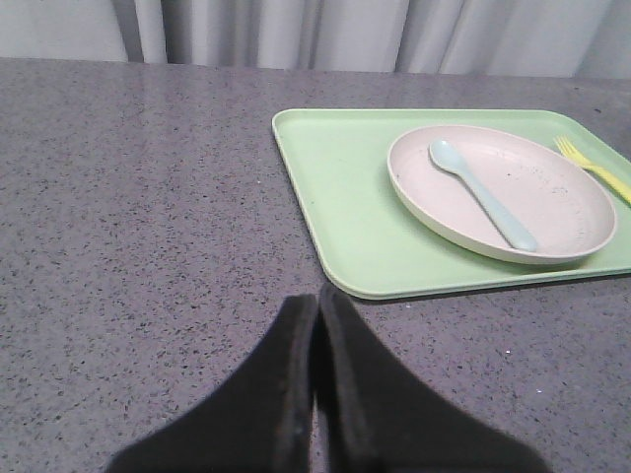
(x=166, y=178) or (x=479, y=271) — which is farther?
(x=166, y=178)

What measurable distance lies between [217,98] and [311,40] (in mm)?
180

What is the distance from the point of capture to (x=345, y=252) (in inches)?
14.58

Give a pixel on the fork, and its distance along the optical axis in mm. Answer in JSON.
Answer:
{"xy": [596, 168], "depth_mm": 521}

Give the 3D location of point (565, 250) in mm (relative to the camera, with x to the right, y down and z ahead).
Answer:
(202, 29, 395)

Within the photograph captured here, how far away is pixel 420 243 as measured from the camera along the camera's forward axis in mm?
391

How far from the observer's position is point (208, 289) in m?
0.326

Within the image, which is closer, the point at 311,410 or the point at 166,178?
the point at 311,410

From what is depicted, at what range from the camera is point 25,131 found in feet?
1.449

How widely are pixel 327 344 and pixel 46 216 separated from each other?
0.332 metres

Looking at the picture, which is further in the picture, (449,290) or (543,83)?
(543,83)

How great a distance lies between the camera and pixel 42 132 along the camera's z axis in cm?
44.4

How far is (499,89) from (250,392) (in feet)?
2.287

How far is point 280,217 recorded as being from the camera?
0.396 m

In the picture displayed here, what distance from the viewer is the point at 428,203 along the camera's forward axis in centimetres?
43.1

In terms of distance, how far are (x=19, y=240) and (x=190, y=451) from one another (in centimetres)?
33.6

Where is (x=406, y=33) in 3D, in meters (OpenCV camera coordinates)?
(0.126, -0.251, 0.675)

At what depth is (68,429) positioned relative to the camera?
24.3 cm

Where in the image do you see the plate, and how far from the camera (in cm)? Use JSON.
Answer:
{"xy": [552, 202], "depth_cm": 46.0}
